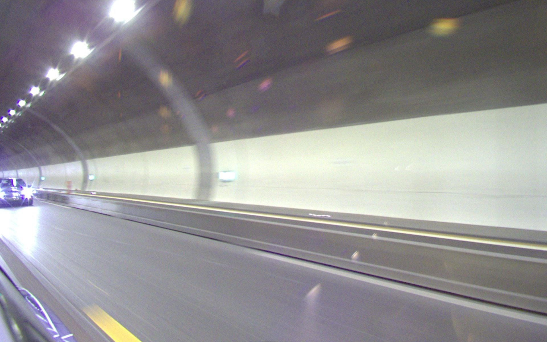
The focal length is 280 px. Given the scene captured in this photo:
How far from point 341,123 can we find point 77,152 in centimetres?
2898

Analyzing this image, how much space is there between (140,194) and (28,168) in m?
40.0

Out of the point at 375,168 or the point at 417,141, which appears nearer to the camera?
the point at 417,141

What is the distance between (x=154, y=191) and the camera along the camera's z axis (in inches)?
746

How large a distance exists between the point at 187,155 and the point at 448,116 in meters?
13.1

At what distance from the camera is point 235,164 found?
14.0m

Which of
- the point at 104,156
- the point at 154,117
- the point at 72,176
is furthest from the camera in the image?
the point at 72,176

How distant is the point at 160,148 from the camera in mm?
18340

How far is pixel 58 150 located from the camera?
32.1 meters

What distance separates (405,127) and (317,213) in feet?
12.3

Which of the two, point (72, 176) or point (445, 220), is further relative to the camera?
point (72, 176)

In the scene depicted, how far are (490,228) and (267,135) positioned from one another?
8173mm

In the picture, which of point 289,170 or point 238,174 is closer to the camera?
point 289,170

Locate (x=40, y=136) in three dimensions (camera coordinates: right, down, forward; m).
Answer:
(-25.39, -3.66, 31.60)

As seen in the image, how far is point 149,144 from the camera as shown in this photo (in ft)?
62.1

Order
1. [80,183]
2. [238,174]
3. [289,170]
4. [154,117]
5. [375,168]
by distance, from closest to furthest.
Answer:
[375,168] → [289,170] → [238,174] → [154,117] → [80,183]

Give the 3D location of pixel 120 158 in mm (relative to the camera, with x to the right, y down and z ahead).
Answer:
(-11933, -876, 22778)

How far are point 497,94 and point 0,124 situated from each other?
4512 cm

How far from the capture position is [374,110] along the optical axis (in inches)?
358

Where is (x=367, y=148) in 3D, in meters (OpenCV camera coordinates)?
(3.31, -0.72, 9.58)

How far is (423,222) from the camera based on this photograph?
7714mm

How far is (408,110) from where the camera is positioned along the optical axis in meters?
8.51

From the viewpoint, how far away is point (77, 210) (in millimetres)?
12180
